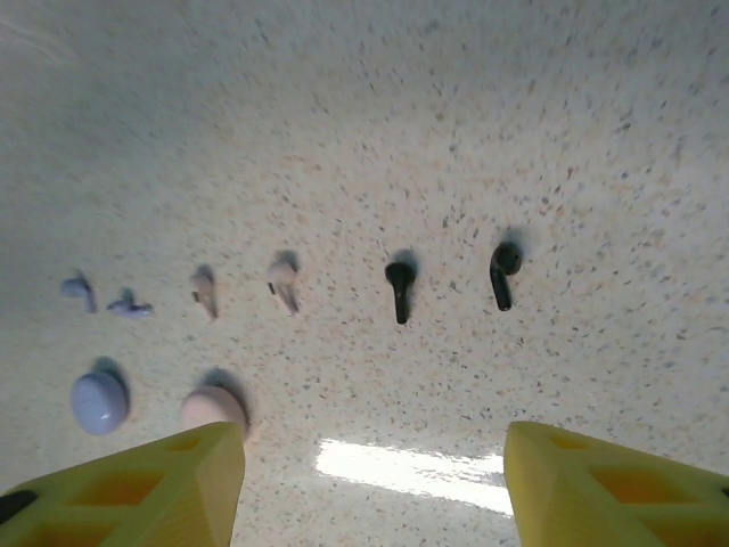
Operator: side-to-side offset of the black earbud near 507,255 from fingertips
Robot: right 0.062 m
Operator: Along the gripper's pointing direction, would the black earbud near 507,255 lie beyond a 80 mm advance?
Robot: yes
